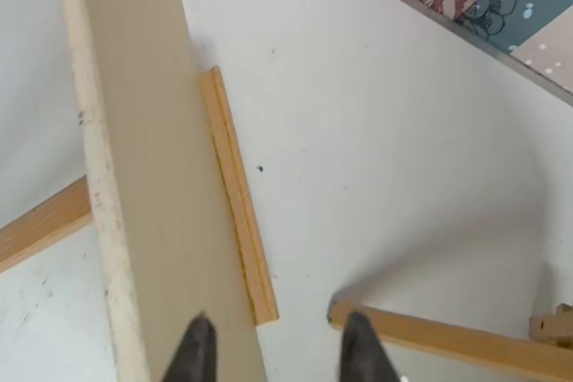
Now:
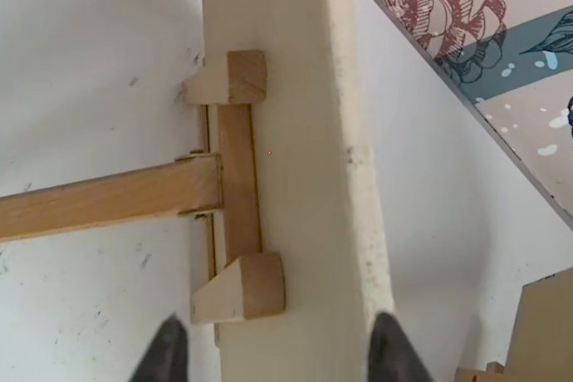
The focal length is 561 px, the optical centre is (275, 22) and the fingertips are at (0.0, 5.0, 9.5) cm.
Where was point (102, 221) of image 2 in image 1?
[60, 228]
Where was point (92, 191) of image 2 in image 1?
[55, 203]
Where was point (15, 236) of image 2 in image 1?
[14, 256]
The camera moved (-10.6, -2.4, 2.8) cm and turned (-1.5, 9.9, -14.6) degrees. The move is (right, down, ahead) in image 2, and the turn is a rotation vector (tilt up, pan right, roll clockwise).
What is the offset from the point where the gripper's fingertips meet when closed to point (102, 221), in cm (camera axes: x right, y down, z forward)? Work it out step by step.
In image 1: (60, 228)
Lens distortion: small
Without the rotation = (60, 228) rotated by (1.5, -9.9, 14.6) degrees = (-106, 152)
Shift in x = -106 - 102 = -208 px
Pixels from centre = -106 - 275 = -381 px
Depth = (focal length * move right - pixels from centre * move ahead) / shift = (561 * (-10.6) - (-381) * 2.8) / (-208) = (-5946.6 - (-1066.8)) / (-208) = -4879.8 / (-208) = 23.5 cm
Right of the camera ~ -7.3 cm
Down from the camera ~ 7.8 cm
From the fingertips = (right, down, depth) - fingertips = (-7.3, 7.8, 23.5) - (0.0, 5.0, 9.5) = (-7.3, 2.8, 14.0) cm
Would closing now pinch that exact spot? no
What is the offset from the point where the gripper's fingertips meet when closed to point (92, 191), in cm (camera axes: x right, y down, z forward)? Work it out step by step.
In image 1: (55, 203)
Lens distortion: small
Without the rotation = (55, 203) rotated by (1.5, -9.9, 14.6) degrees = (-105, 124)
Shift in x = -105 - 92 = -197 px
Pixels from centre = -105 - 275 = -380 px
Depth = (focal length * move right - pixels from centre * move ahead) / shift = (561 * (-10.6) - (-380) * 2.8) / (-197) = (-5946.6 - (-1064)) / (-197) = -4882.6 / (-197) = 24.8 cm
Right of the camera ~ -8.1 cm
Down from the camera ~ 7.0 cm
From the fingertips = (right, down, depth) - fingertips = (-8.1, 7.0, 24.8) - (0.0, 5.0, 9.5) = (-8.1, 2.0, 15.3) cm
Would closing now pinch that exact spot? no
